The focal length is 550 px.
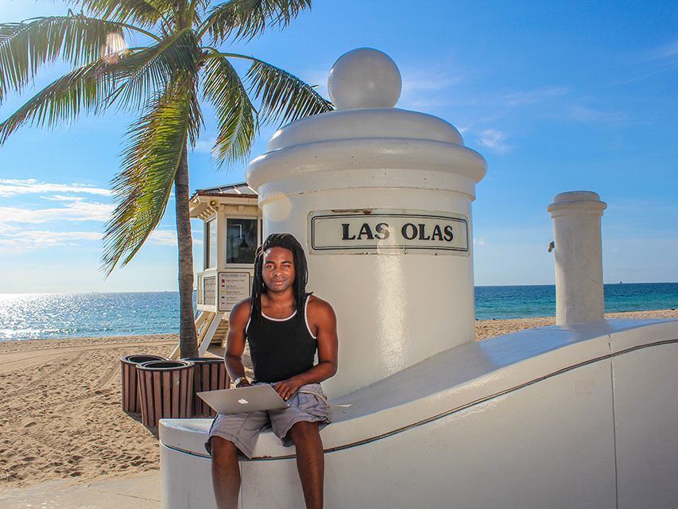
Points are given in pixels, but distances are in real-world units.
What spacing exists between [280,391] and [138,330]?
1988 inches

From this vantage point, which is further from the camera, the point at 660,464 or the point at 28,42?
the point at 28,42

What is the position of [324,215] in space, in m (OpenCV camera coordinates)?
(-0.07, -0.19, 2.66)

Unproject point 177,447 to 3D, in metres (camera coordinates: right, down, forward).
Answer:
(-0.68, 0.81, 2.32)

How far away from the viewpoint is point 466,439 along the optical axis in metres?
2.12

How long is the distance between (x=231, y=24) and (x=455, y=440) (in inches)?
371

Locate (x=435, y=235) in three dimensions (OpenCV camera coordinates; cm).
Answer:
(47, -9, 270)

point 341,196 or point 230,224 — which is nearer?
point 341,196

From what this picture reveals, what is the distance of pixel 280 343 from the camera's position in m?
2.45

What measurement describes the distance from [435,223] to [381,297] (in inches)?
18.1

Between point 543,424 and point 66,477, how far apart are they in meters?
4.82

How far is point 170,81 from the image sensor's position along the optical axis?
779 centimetres

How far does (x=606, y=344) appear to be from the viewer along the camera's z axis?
7.29ft

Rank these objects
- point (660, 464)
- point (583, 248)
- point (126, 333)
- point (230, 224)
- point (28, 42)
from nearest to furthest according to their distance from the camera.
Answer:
point (660, 464) → point (583, 248) → point (28, 42) → point (230, 224) → point (126, 333)

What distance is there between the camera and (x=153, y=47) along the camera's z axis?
761cm

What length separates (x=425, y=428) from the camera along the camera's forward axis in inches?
82.6

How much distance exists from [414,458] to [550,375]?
63 cm

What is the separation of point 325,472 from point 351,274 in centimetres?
92

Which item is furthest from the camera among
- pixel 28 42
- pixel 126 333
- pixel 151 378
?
pixel 126 333

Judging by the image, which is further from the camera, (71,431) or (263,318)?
(71,431)

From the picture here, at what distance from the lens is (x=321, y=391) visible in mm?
2304

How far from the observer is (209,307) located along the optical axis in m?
12.9

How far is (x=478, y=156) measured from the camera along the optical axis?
9.36ft
